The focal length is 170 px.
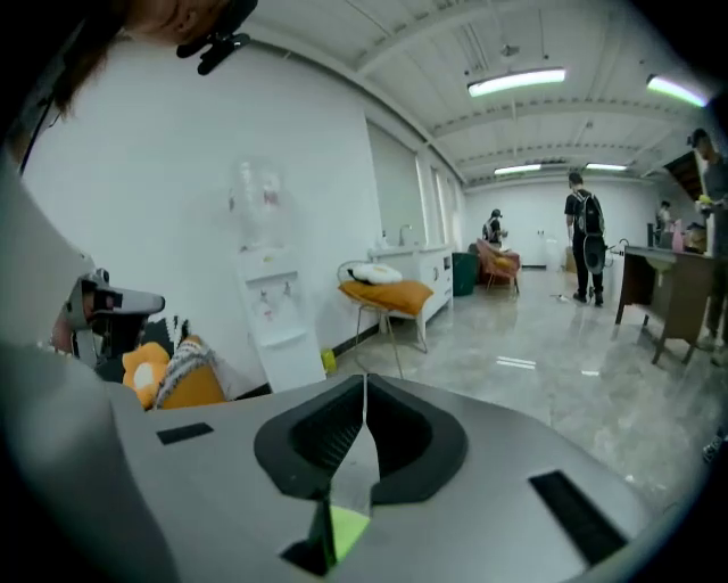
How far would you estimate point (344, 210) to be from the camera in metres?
1.334

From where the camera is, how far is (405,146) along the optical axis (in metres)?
2.367

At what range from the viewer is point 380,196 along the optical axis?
1.891 m

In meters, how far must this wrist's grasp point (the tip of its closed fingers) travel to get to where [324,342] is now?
1.231

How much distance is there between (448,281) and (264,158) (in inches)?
78.72

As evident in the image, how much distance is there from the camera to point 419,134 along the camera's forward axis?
7.733ft

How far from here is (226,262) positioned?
0.768m

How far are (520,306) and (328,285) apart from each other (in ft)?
7.305

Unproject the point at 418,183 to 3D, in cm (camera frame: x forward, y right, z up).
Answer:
(266.2, 90.4, 186.4)

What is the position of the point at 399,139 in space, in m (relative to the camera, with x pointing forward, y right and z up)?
(2.186, 0.532, 2.393)

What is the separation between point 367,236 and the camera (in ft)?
5.093

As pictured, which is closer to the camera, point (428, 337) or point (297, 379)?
point (297, 379)

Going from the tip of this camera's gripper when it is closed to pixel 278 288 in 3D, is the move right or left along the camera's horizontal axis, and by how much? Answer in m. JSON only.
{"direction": "left", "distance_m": 0.395}

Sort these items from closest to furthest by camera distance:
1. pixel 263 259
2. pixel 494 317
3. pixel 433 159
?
pixel 263 259
pixel 494 317
pixel 433 159

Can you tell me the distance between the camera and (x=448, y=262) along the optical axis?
1896 mm

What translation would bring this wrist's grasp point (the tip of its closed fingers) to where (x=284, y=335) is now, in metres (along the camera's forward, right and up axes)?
(0.649, -0.376, -0.158)

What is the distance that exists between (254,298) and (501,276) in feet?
10.890

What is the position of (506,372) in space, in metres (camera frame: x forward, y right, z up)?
(0.829, 0.867, -0.508)

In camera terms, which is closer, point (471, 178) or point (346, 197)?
point (346, 197)

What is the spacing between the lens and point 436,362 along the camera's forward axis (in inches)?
43.23

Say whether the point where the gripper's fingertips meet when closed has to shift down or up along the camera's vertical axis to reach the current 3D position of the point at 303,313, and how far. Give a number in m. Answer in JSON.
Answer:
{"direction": "down", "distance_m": 0.061}

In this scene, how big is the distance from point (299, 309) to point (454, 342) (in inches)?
47.71

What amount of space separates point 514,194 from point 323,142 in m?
5.065

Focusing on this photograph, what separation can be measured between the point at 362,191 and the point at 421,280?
3.204 feet

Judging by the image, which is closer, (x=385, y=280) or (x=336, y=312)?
(x=385, y=280)

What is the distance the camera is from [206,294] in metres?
0.696

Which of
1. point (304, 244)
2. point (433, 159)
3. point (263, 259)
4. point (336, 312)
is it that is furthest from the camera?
point (433, 159)
